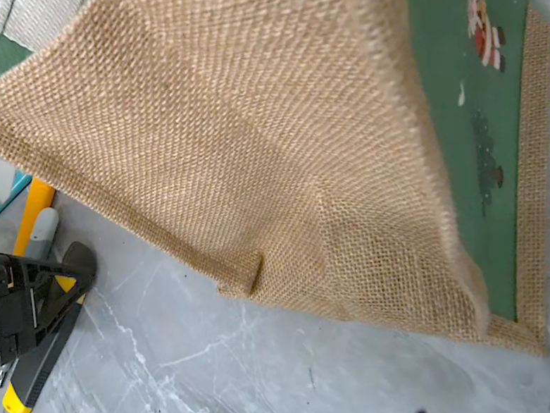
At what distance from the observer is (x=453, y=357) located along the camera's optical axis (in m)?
0.29

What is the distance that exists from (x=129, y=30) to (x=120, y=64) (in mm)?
12

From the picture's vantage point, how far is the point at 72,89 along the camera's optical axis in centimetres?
15.7

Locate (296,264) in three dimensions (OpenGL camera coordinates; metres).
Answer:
(0.009, -0.032, -0.302)

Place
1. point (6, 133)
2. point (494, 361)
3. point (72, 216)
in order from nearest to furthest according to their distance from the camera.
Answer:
point (6, 133) < point (494, 361) < point (72, 216)

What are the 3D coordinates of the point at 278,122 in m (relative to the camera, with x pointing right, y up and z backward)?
(-0.001, 0.033, -0.204)

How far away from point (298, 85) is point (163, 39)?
0.05m

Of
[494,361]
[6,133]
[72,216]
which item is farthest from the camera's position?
[72,216]

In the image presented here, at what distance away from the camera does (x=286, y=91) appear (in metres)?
0.18

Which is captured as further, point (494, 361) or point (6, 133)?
point (494, 361)

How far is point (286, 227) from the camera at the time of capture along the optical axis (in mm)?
295

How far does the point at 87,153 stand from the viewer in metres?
0.20

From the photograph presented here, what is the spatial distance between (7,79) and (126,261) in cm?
26.0

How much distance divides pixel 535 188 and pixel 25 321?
0.33 metres

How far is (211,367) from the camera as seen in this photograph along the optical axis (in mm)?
330

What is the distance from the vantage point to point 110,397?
0.35 m

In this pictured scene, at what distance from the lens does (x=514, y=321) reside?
0.914 ft

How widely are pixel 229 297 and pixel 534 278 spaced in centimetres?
17.5

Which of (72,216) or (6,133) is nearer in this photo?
(6,133)

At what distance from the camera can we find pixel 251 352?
1.064 feet

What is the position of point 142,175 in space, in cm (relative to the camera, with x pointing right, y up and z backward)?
(-6.5, 1.4, -21.9)

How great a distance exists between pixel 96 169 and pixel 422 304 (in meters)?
0.18
